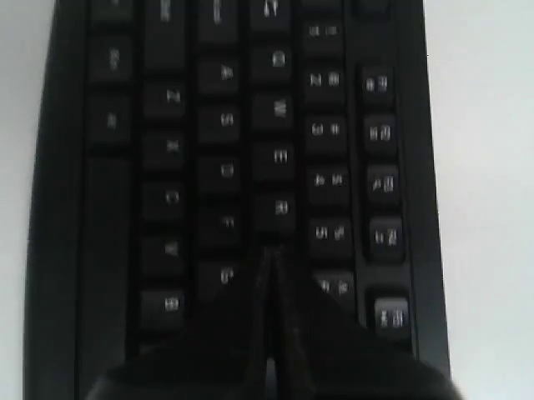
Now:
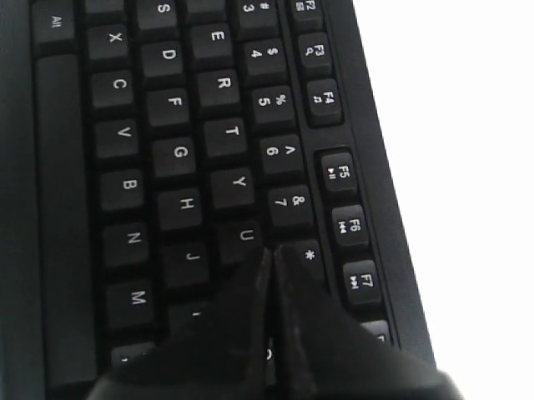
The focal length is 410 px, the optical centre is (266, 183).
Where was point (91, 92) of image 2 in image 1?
[142, 204]
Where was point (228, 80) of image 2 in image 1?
[285, 206]
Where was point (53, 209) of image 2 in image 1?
[94, 326]
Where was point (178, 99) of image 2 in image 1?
[232, 221]
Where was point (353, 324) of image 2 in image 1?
on the gripper
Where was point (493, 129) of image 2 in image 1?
out of view
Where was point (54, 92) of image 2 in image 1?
[104, 198]
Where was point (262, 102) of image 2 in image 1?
[318, 235]
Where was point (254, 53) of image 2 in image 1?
[317, 179]
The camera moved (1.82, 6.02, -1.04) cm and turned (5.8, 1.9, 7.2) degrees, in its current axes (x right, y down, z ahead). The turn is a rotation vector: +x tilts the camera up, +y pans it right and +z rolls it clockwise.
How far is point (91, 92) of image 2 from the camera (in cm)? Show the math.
Match in image 1: (142, 204)
Lens distortion: small
Without the rotation = (142, 204) rotated by (-5.8, -1.9, -7.2) degrees = (132, 263)
Disparity in y = 263 - 92 = 171 px
Pixels from centre = 263 - 183 = 80 px
Depth = (focal length × move down - pixels from centre × move ahead) / disparity = (410 × 6.02 - 80 × (-1.04)) / 171 = (2468.2 - (-83.2)) / 171 = 2551.4 / 171 = 14.9 cm
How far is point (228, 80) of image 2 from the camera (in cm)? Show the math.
Match in image 1: (285, 206)
Lens distortion: small
Without the rotation = (285, 206) rotated by (-5.8, -1.9, -7.2) degrees = (277, 246)
Disparity in y = 246 - 80 = 166 px
Pixels from centre = 246 - 183 = 63 px
Depth = (focal length × move down - pixels from centre × move ahead) / disparity = (410 × 6.02 - 63 × (-1.04)) / 166 = (2468.2 - (-65.52)) / 166 = 2533.72 / 166 = 15.3 cm
